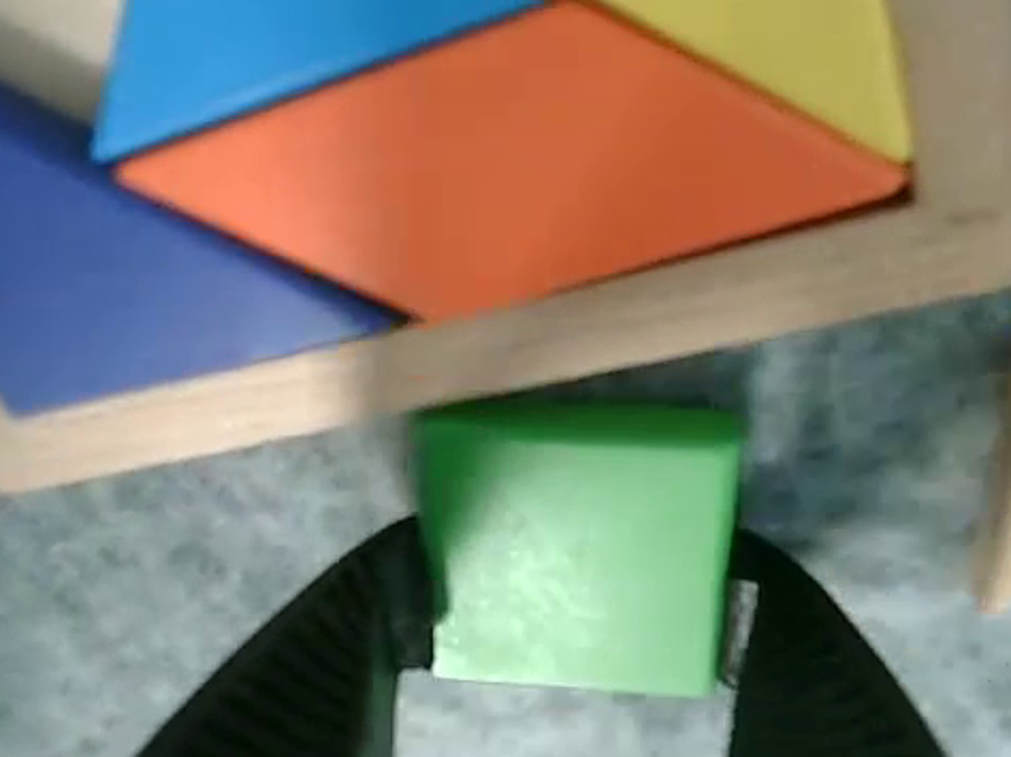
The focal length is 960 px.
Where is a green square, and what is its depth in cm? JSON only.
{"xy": [574, 519], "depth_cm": 10.4}
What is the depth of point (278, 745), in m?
0.085
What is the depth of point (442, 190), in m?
0.093
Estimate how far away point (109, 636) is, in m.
0.139
